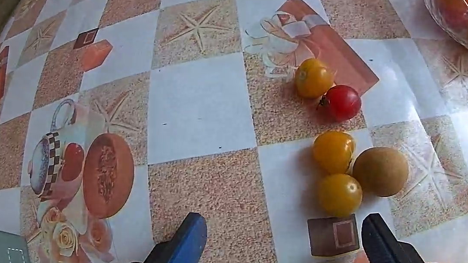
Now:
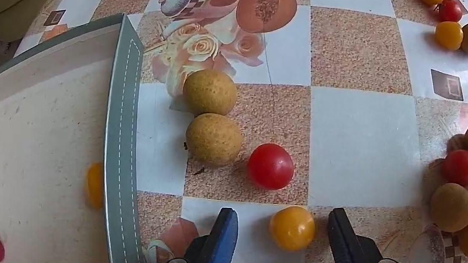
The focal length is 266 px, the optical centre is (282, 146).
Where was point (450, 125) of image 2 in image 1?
out of view
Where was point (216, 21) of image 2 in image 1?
[69, 203]
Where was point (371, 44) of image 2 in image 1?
[221, 210]
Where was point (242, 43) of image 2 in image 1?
[93, 233]
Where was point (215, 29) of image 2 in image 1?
[71, 214]
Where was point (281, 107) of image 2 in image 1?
out of view
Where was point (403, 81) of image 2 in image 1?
[265, 255]
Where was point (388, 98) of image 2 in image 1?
out of view
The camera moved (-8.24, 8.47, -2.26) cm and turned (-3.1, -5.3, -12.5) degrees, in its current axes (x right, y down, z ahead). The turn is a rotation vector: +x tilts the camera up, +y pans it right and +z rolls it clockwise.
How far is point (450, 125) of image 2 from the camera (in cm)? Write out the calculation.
Same point in image 1: out of view, so can't triangulate
Estimated depth ≈ 14.1 cm
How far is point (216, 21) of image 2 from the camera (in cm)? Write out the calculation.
Same point in image 1: (69, 203)
Lens distortion: too large to triangulate
Estimated depth ≈ 16.2 cm
